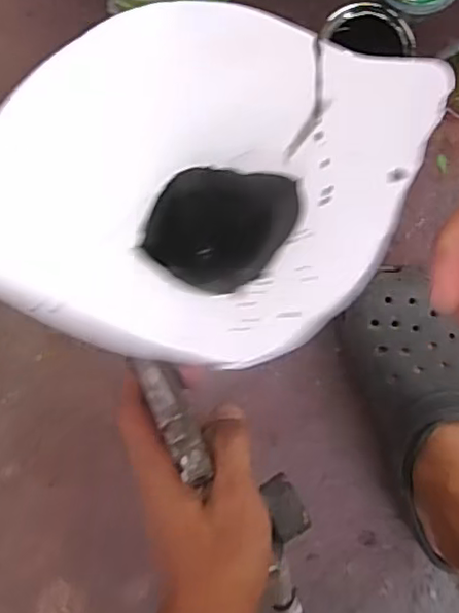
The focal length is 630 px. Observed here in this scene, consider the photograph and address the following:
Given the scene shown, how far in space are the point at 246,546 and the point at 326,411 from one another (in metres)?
0.26

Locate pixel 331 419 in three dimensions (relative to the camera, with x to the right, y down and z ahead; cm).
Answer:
(9.9, 9.8, 60.5)

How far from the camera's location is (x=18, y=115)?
23.3 cm

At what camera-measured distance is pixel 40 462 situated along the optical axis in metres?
0.62

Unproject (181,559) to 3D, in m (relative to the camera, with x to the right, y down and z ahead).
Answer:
(-0.021, 0.125, 0.364)

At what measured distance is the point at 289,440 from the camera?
610mm

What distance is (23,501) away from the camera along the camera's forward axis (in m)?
0.63

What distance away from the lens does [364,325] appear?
539 mm

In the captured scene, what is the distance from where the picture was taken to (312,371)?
23.56 inches

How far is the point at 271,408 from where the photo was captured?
1.987 ft

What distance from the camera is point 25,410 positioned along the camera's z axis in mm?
609

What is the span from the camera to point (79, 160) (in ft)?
0.85

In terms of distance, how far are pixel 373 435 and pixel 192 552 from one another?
10.91 inches

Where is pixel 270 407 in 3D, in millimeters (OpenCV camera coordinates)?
(42, 86, 605)
